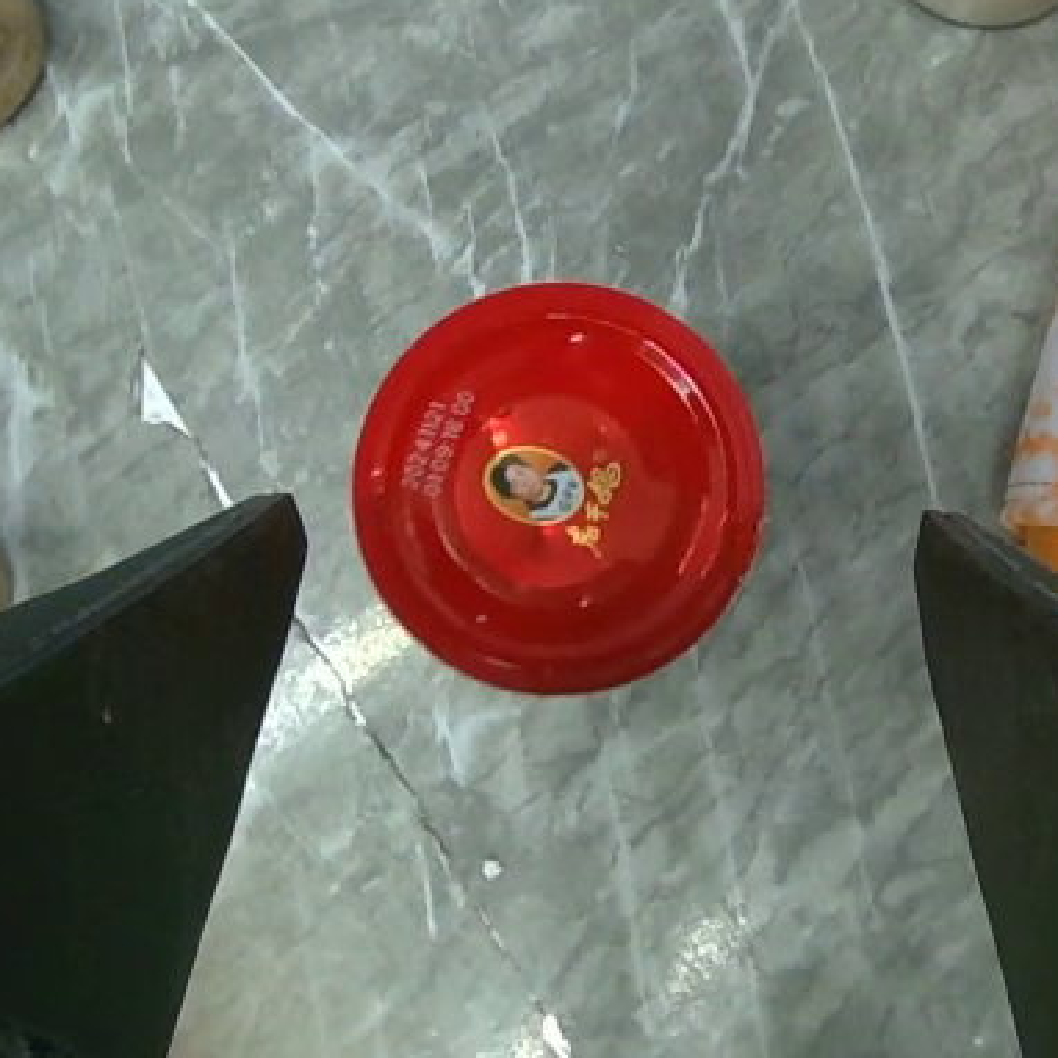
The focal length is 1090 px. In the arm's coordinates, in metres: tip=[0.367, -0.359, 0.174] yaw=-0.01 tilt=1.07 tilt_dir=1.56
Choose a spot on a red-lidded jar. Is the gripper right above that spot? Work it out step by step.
Red-lidded jar: at (558, 474)
Going straight down, the gripper lands at: (612, 537)
Gap right in the image ≈ -0.009 m
Gap up in the image ≈ 0.010 m
Image right, in the arm's axes = (cos(yaw), sin(yaw)) = (cos(-0.01), sin(-0.01)) = (1.000, -0.010)
Image up, in the arm's axes = (-sin(yaw), cos(yaw)) = (0.010, 1.000)
Move = gap right × image right + gap up × image up = -0.009 × (1.000, -0.010) + 0.010 × (0.010, 1.000) = (-0.009, 0.010) m
Target = tip + move = (0.367, -0.359) + (-0.009, 0.010) = (0.358, -0.349) m
Length of the move = √((-0.009)² + 0.010²) = 0.013 m
Lined up (within 0.02 m)? 0.013 < 0.02, so yes
